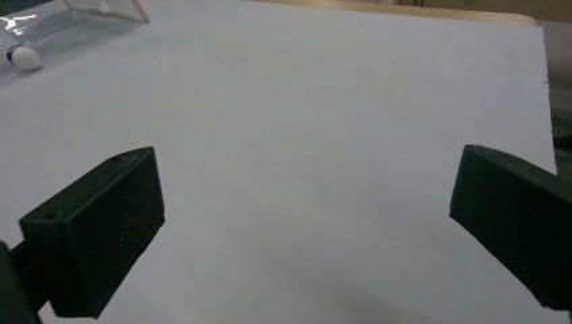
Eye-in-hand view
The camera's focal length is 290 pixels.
From the camera's point of view, is the spot at (147, 100) or the spot at (406, 209) farther away? Tell me briefly. Probably the spot at (147, 100).
From the camera's point of view, is the spot at (70, 134) or the spot at (242, 149) farther away? Tell me briefly. Probably the spot at (70, 134).
From the camera's point of view, is the spot at (308, 68) or the spot at (99, 173) farther away? Tell me briefly. Probably the spot at (308, 68).
How far away from the viewer does the spot at (536, 76) sit? Answer in a sentence. It's about 0.245 m away.
What is the Euclidean distance between the spot at (70, 134) and the spot at (99, 173)? Tell me briefly. Just about 0.228 m.
